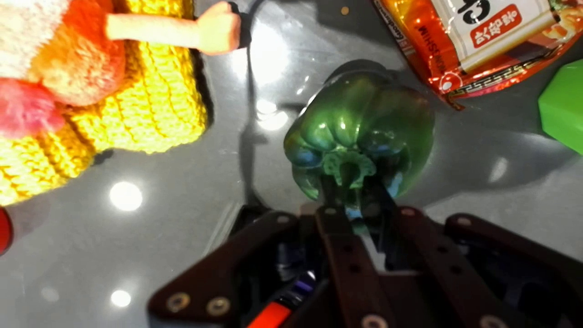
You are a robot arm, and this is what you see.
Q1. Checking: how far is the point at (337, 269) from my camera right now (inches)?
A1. 3.5 in.

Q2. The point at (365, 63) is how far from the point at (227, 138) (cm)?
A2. 12.2 cm.

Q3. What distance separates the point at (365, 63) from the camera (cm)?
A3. 24.4 cm.

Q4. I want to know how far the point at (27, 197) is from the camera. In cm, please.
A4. 23.2 cm.

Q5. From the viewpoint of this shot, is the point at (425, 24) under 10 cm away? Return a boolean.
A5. False

